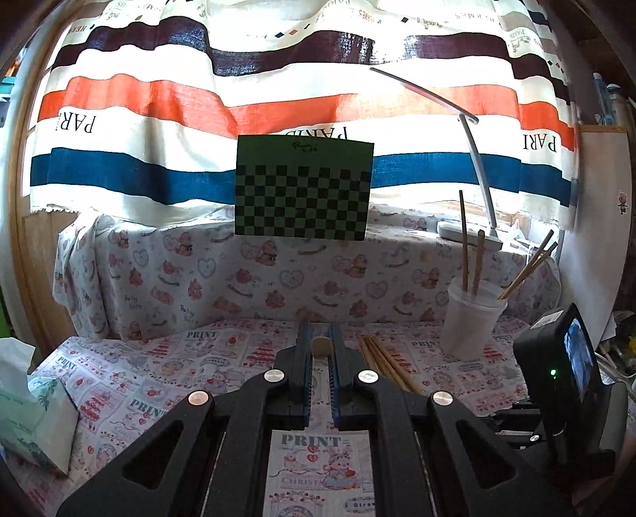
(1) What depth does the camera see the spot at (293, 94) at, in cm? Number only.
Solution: 31.2
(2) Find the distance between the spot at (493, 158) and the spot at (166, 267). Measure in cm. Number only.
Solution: 60.1
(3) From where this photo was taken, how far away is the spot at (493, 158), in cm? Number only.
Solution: 32.7
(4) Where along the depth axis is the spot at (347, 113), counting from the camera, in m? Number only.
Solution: 0.409
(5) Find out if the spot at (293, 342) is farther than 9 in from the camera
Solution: Yes
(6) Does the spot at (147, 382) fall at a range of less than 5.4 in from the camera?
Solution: No
